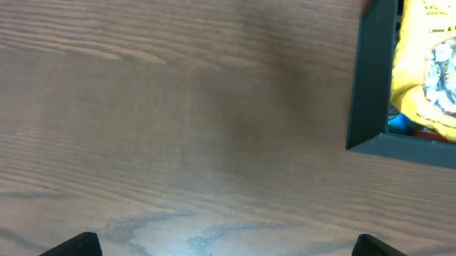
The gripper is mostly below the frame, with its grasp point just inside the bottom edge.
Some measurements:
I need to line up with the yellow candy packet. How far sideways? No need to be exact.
right by 21 cm
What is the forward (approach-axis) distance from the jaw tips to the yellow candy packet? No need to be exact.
20 cm
